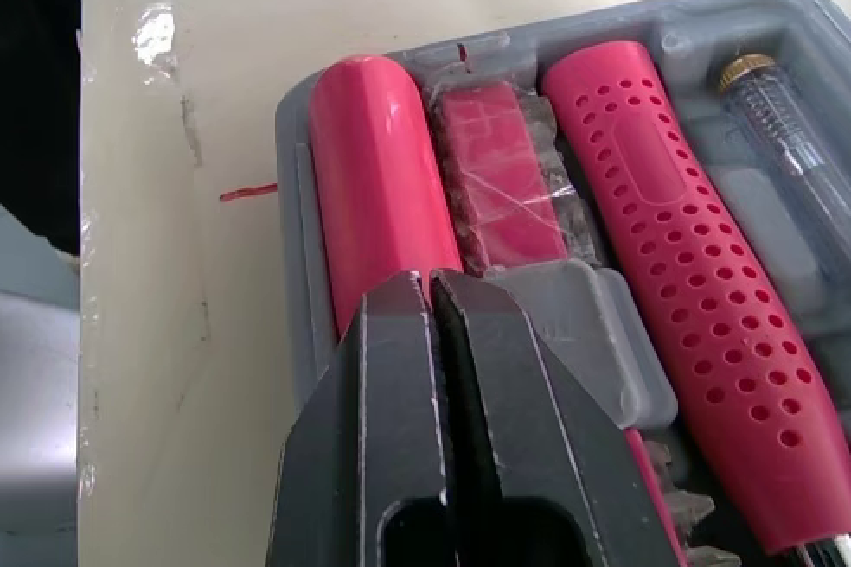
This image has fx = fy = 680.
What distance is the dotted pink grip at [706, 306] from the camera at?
Estimated at 11 centimetres.

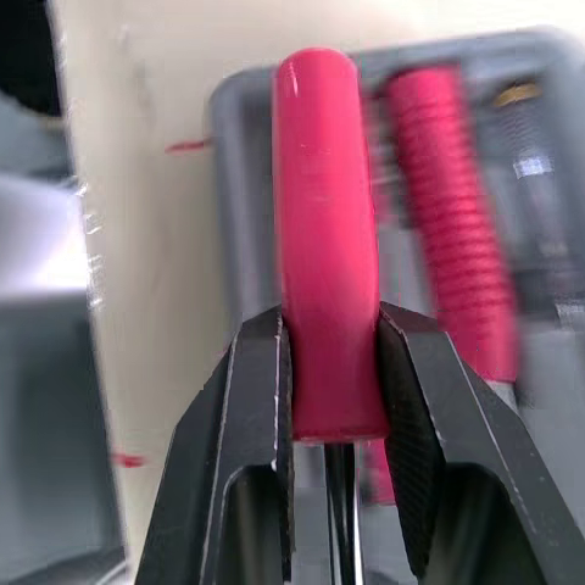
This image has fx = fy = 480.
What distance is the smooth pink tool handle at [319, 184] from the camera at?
Estimated at 9 centimetres.

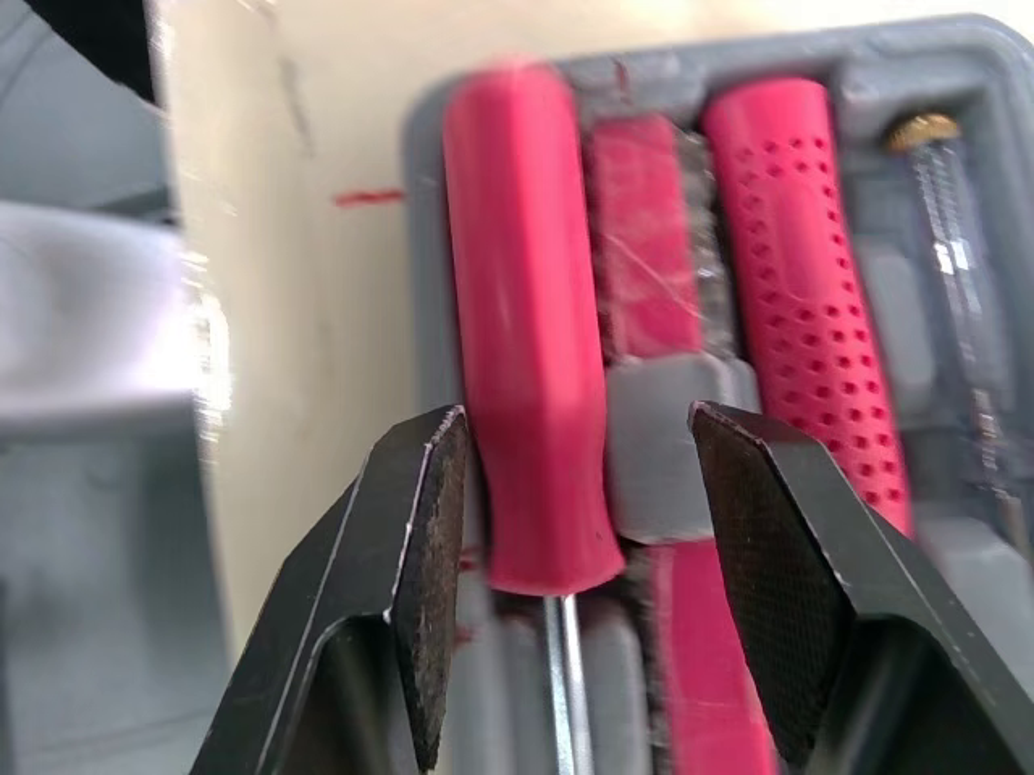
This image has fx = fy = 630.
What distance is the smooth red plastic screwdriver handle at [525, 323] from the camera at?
Estimated at 10 centimetres.

